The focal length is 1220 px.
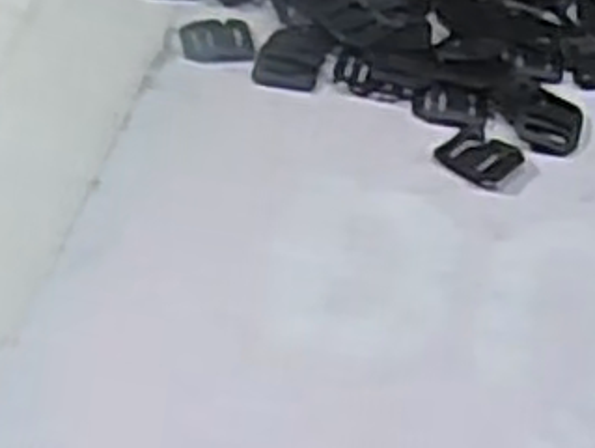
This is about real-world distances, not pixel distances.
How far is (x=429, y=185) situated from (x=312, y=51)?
0.347 ft

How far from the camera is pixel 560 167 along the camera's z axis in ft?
1.838

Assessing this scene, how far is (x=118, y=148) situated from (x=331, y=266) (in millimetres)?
118

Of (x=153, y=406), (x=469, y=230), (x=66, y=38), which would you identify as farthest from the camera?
(x=66, y=38)

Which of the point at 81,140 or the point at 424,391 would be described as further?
the point at 81,140

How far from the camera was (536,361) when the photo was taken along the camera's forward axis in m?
0.475

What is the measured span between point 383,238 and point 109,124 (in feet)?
0.462

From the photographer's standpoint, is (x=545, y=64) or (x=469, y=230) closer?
(x=469, y=230)

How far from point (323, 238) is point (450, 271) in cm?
5.5

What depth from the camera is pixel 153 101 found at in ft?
1.901

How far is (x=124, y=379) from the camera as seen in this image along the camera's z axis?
449 mm

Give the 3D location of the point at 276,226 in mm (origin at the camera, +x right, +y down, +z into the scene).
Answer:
(-9, 1, 518)

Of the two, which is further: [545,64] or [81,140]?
[545,64]

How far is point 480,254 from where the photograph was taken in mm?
516

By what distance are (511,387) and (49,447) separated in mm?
175

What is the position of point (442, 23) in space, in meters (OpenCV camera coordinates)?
(0.074, -0.101, 0.632)

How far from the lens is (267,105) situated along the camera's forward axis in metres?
0.582

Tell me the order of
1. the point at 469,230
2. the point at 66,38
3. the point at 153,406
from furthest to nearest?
the point at 66,38 → the point at 469,230 → the point at 153,406

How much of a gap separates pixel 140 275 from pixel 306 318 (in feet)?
0.231

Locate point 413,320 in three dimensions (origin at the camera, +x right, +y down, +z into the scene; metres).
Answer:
(0.046, 0.038, 0.485)

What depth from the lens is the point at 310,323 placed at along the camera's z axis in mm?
477

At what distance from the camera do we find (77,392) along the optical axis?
0.445 metres

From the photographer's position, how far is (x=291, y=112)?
0.580 meters
